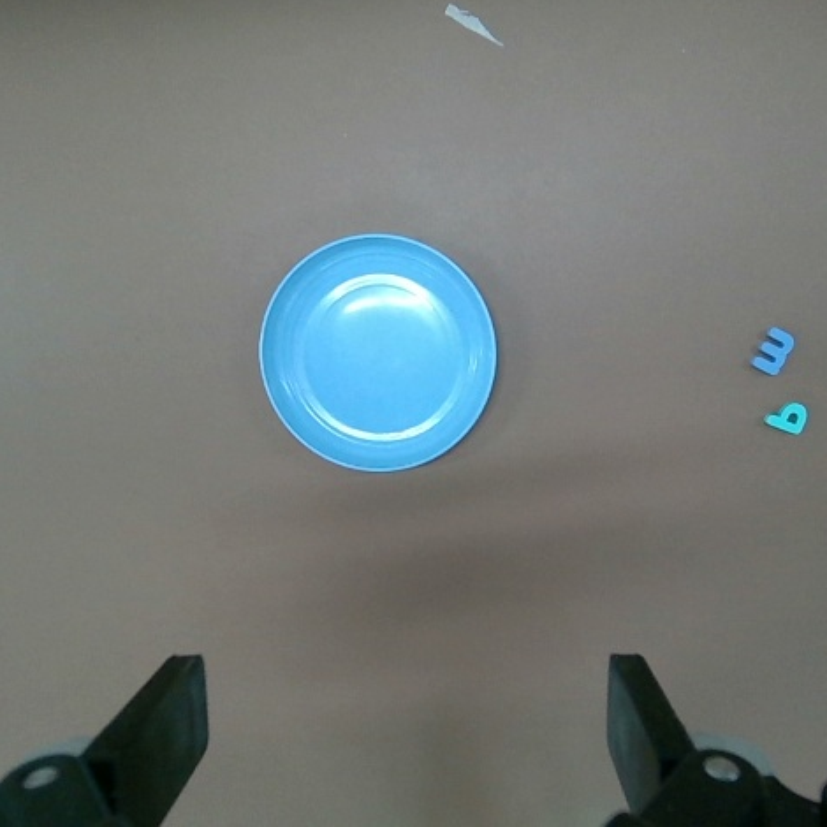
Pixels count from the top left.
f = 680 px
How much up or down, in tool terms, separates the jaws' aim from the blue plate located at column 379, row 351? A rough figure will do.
up 0.08 meters
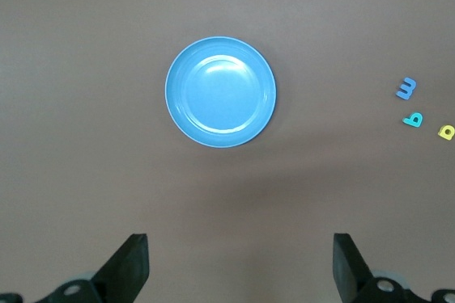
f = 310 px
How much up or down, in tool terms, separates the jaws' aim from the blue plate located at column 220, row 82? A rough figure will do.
up 0.10 meters
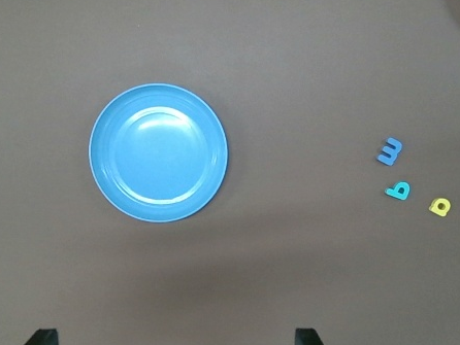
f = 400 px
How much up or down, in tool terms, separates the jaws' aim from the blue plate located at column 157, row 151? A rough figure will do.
up 0.08 meters
